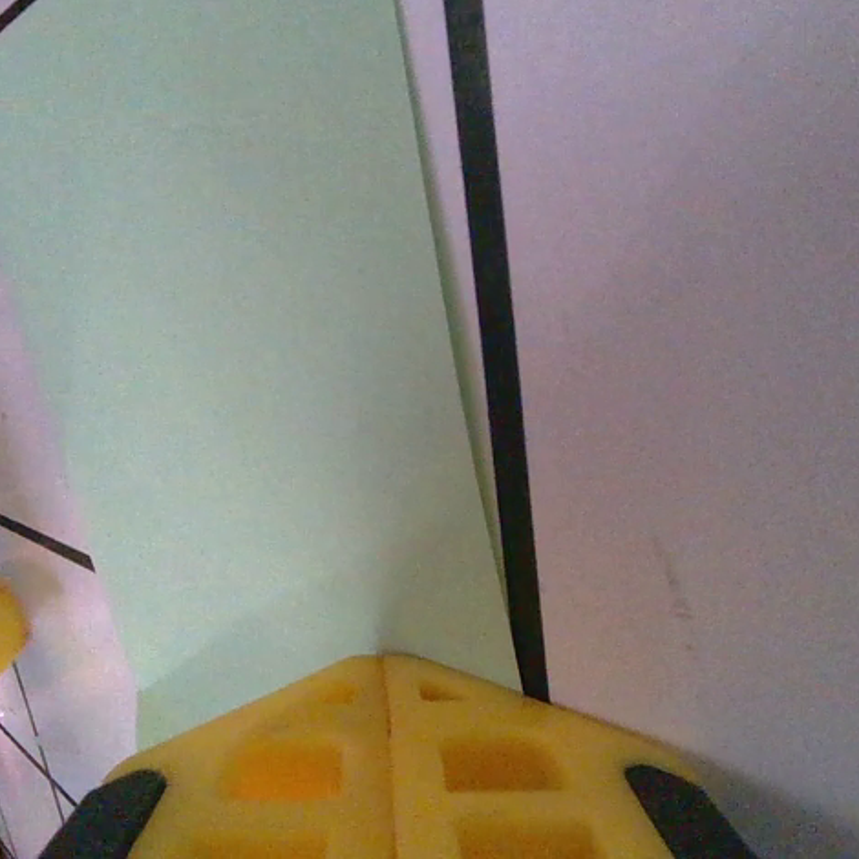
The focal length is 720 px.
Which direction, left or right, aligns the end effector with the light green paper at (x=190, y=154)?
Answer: left
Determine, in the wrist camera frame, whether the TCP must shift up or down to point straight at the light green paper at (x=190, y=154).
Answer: up
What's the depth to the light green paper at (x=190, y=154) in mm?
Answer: roughly 85 millimeters
